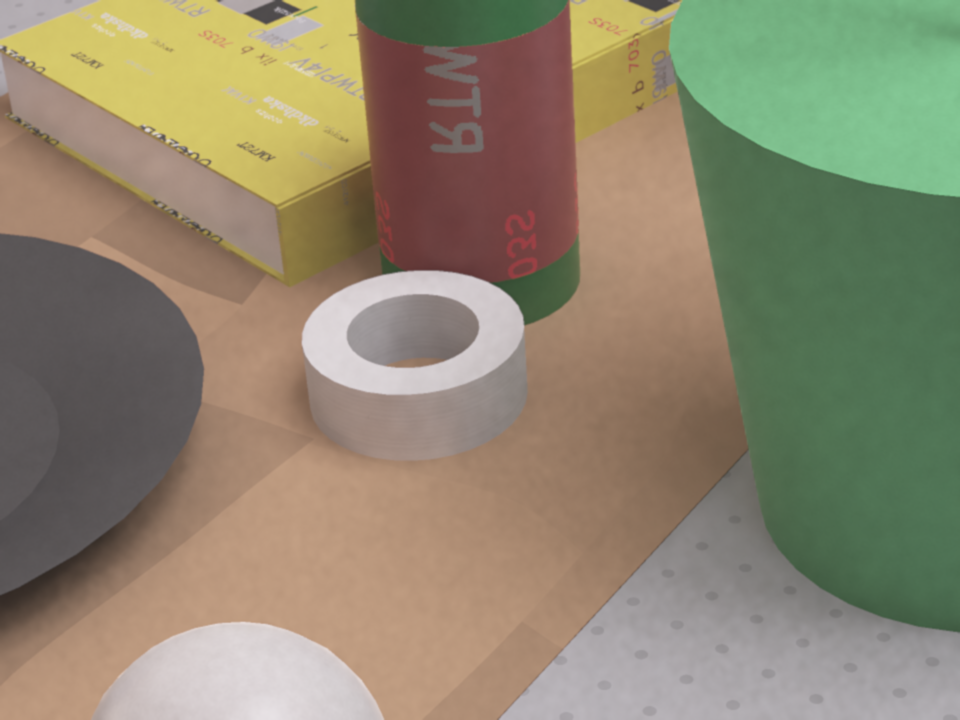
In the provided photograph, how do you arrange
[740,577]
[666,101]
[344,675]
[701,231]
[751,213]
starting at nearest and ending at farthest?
1. [344,675]
2. [751,213]
3. [740,577]
4. [701,231]
5. [666,101]

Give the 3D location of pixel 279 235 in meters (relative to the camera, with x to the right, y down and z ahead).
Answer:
(-0.052, -0.033, 0.567)

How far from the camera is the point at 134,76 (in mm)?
627

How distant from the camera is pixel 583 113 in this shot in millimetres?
627

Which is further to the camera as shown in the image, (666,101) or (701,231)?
(666,101)

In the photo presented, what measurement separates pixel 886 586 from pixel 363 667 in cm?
10.9

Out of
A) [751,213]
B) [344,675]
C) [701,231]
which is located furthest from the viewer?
[701,231]

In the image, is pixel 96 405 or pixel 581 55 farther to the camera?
pixel 581 55

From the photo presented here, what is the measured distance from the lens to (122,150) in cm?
61.9

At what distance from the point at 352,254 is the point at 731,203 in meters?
0.193

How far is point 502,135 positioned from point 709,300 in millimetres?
76

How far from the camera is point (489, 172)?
1.722ft

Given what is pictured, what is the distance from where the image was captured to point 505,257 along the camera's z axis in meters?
0.539

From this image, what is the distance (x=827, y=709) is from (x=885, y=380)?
0.071m

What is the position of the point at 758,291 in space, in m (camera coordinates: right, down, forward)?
(0.054, -0.013, 0.419)

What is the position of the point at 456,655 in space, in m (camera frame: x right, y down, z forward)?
(-0.005, 0.062, 0.452)

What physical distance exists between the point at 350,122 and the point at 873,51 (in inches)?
8.27

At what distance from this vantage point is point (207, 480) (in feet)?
1.663

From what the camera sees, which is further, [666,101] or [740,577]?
[666,101]

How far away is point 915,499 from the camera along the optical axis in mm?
426

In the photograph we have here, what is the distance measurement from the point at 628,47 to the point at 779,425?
216mm

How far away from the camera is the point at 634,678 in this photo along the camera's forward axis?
0.444m

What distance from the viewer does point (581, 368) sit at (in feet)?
1.757
